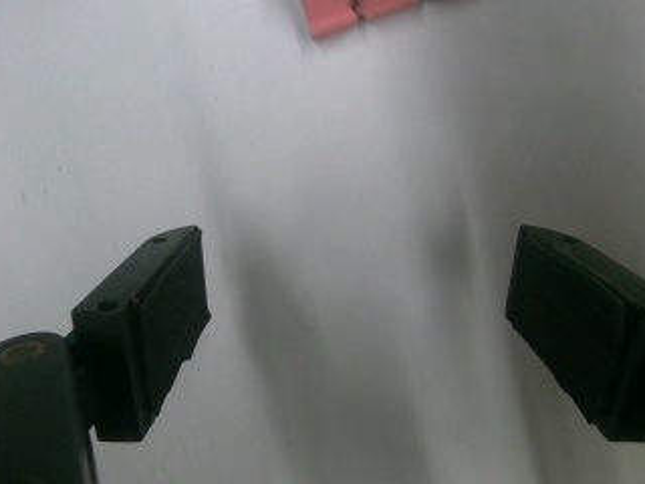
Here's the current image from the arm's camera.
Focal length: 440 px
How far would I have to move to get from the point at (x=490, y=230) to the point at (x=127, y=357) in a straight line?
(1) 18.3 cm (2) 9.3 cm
2

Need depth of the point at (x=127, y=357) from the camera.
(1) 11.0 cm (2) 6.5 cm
2

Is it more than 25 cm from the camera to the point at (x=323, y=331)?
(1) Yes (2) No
2

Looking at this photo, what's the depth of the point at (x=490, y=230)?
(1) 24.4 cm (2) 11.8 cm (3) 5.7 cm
2

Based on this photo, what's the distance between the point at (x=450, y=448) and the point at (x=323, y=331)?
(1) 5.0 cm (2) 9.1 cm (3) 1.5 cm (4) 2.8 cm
1

